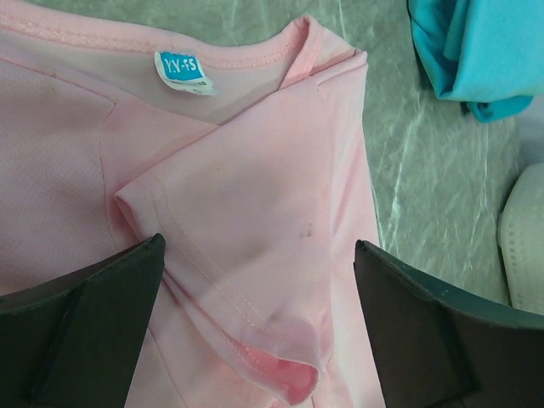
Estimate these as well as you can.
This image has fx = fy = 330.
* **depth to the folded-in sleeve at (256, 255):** 18.4 centimeters
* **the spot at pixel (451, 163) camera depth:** 35.7 centimeters
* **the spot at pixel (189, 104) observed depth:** 16.5 centimeters
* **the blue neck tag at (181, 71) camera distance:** 15.9 centimeters
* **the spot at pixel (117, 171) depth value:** 14.4 centimeters
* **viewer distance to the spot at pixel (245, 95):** 18.6 centimeters
